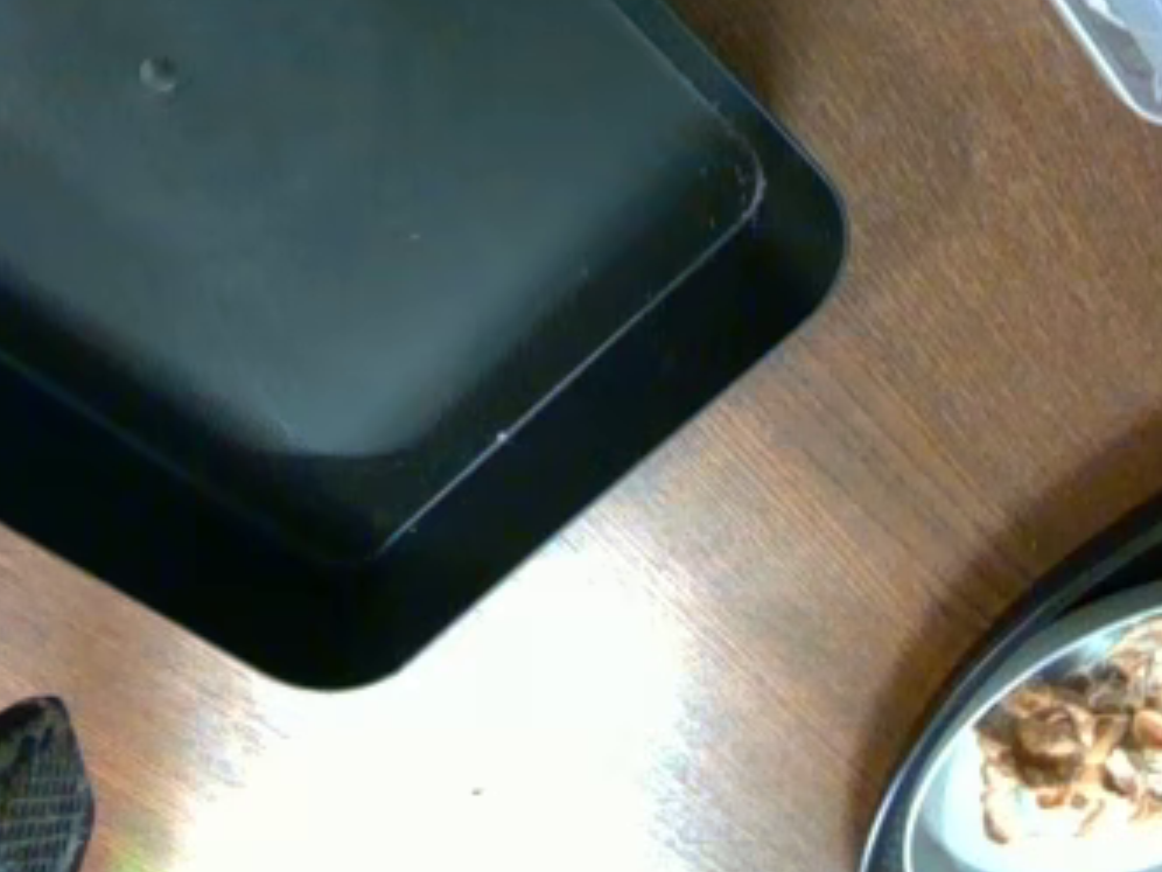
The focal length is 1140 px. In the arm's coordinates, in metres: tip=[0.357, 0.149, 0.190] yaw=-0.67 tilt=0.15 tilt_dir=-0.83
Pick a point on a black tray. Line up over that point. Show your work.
Black tray: pixel (127, 110)
Going straight down, the gripper lands at: (518, 107)
Gap right in the picture ≈ -0.089 m
Gap up in the picture ≈ 0.002 m
Picture right, in the arm's axes = (cos(yaw), sin(yaw)) = (cos(-0.67), sin(-0.67)) = (0.784, -0.621)
Picture up, in the arm's axes = (-sin(yaw), cos(yaw)) = (0.621, 0.784)
Move = gap right × picture right + gap up × picture up = -0.089 × (0.784, -0.621) + 0.002 × (0.621, 0.784) = (-0.069, 0.057) m
New position = tip + move = (0.357, 0.149) + (-0.069, 0.057) = (0.288, 0.206) m
Distance to move = √((-0.069)² + 0.057²) = 0.089 m
Already lined up (within 0.02 m)? 0.089 ≥ 0.02, so no
